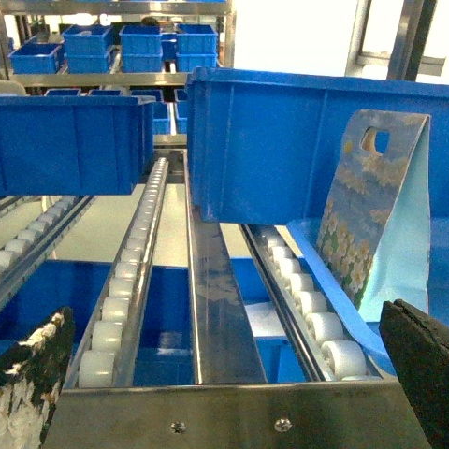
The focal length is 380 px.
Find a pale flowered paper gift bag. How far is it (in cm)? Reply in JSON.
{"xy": [373, 243], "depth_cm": 27.0}
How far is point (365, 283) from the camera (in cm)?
27.7
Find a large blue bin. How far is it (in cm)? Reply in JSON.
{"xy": [70, 156], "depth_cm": 65.7}
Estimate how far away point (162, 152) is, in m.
1.062
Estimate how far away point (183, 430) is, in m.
0.179
